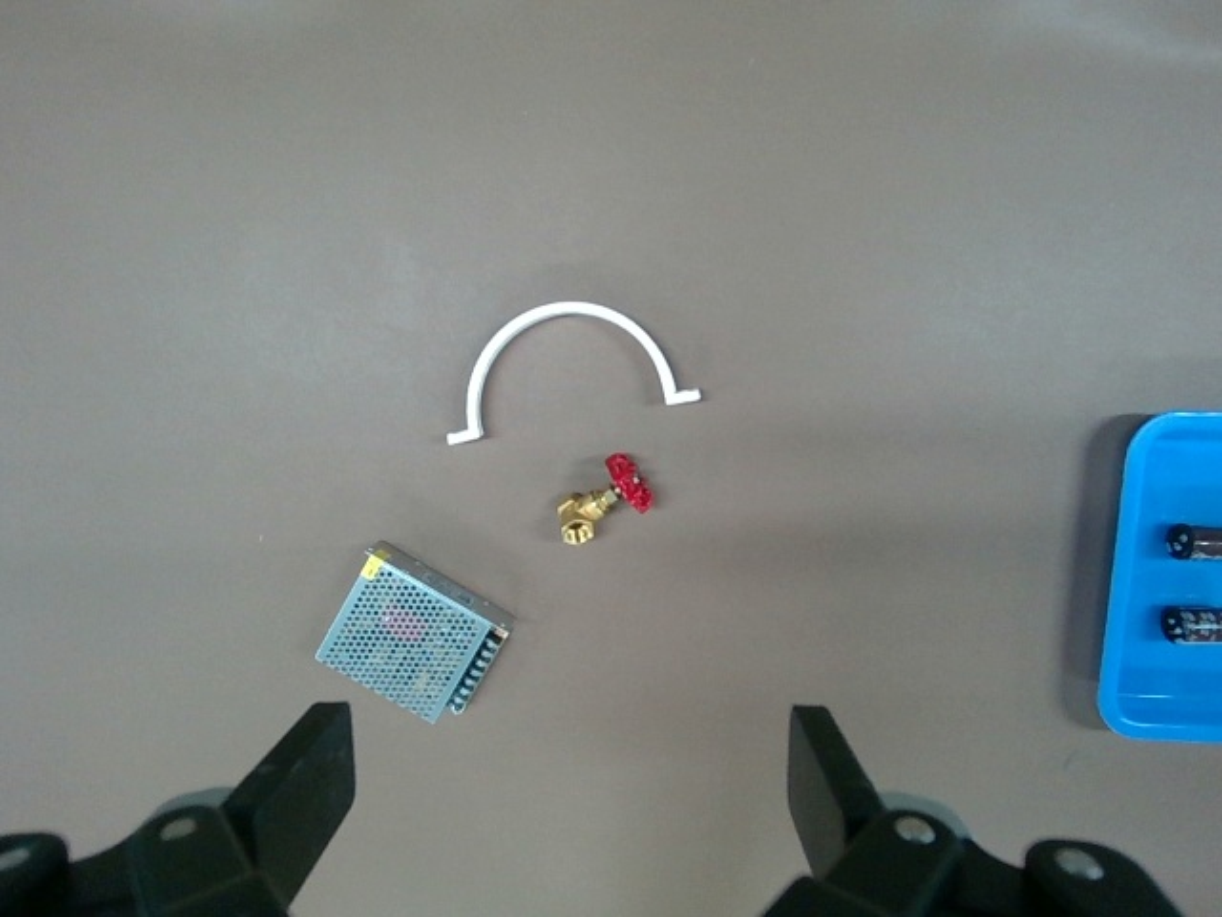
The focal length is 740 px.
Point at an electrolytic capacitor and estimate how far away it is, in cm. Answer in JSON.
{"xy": [1186, 625], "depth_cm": 57.8}
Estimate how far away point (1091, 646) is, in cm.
61.2
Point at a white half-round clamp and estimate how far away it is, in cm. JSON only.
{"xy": [541, 314], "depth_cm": 57.3}
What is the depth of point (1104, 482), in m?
0.595
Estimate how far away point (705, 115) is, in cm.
56.5
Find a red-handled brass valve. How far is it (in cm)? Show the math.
Location: (579, 511)
Endpoints: (560, 518), (640, 477)
Size in pixels = √((640 − 560)² + (518 − 477)²) = 90 px
Actual size ≈ 7.2 cm
Depth = focal length × actual size / size in pixels = 740 × 7.2 / 90 = 59.2 cm
